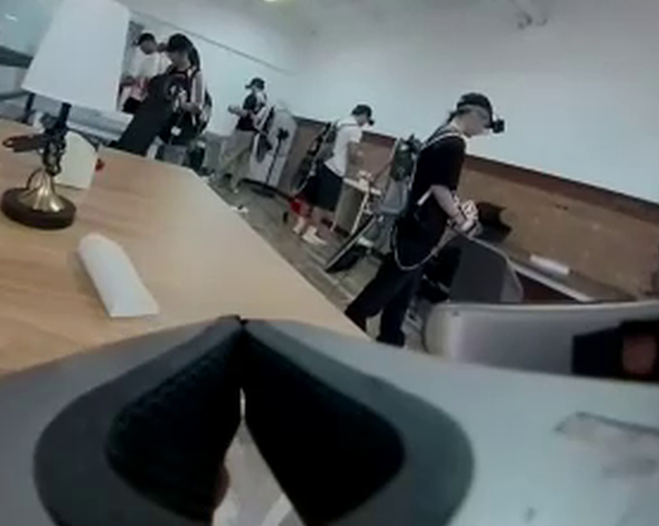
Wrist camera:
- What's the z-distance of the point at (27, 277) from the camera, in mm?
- 340 mm
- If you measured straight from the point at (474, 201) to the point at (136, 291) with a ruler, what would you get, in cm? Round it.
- 354 cm
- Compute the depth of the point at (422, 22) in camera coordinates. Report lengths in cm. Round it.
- 377 cm
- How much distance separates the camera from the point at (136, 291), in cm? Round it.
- 42 cm
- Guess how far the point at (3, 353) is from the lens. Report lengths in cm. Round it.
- 24 cm
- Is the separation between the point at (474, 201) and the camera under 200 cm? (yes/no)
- No
